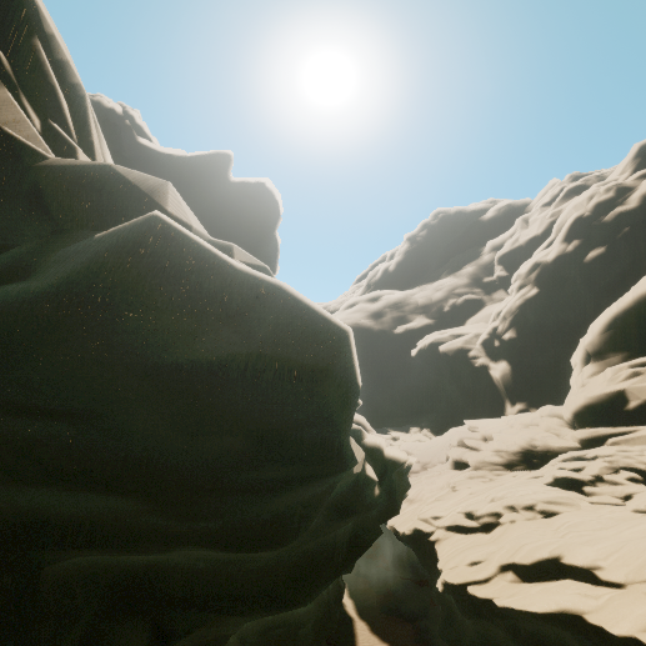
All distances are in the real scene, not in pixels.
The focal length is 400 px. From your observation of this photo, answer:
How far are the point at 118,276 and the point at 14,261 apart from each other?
1454mm

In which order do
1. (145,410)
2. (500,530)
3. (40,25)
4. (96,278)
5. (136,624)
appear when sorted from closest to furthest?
(96,278), (145,410), (40,25), (136,624), (500,530)

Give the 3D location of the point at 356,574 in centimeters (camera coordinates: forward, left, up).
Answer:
(3842, -322, -2438)

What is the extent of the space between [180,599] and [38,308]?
4.12m

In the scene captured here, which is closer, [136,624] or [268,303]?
[268,303]

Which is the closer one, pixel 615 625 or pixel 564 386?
pixel 615 625

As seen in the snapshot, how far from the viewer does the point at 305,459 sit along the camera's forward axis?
2.81 meters

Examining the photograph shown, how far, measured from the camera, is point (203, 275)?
199 centimetres

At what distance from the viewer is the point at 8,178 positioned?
3544mm

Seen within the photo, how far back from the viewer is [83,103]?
4.76 meters

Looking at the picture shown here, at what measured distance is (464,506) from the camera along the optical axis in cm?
1741

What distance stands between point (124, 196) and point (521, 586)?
476 inches

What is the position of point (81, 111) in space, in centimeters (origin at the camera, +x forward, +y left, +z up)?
(475, 289, 252)

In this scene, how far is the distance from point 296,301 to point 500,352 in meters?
47.8

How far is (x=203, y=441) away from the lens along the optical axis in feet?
8.38

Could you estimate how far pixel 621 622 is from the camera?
6.98 meters

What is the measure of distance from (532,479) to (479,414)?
25187 mm

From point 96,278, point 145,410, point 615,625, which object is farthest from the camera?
point 615,625

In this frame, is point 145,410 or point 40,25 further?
point 40,25

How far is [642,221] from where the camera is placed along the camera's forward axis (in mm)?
36157

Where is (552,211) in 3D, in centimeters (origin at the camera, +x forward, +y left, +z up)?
(6006, -3369, 1628)

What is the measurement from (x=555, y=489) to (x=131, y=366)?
63.9 ft

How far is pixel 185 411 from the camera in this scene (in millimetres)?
2349
